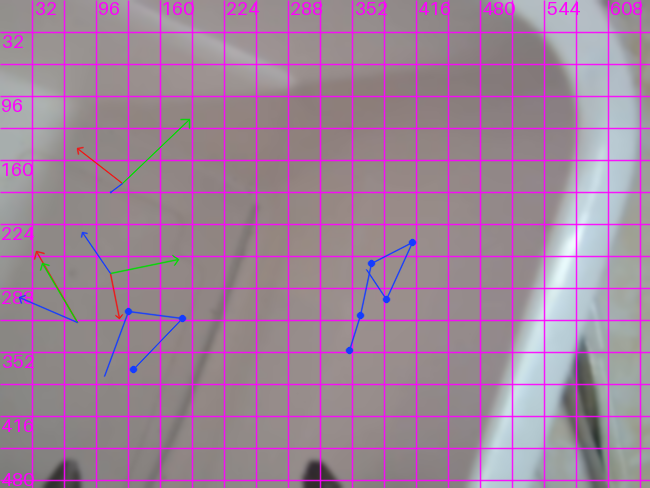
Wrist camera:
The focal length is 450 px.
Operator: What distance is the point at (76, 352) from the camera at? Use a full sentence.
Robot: The distance from the camera to the point at (76, 352) is 215 millimeters.
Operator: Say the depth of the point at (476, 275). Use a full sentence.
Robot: The camera is separated from the point at (476, 275) by 109 millimeters.
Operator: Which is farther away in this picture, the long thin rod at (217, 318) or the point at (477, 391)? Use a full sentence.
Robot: Between the long thin rod at (217, 318) and the point at (477, 391), the one lying at greater depth is the long thin rod at (217, 318).
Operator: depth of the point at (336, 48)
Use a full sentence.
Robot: The range from the camera to the point at (336, 48) is 119 millimeters.
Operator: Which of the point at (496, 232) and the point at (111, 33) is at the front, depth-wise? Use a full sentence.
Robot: Of the point at (496, 232) and the point at (111, 33), the one in front from the camera's view is the point at (496, 232).
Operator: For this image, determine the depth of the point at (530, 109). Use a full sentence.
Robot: The distance from the camera to the point at (530, 109) is 108 millimeters.
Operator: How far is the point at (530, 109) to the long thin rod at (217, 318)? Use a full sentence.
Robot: As the crow flies, the point at (530, 109) to the long thin rod at (217, 318) is 181 millimeters.
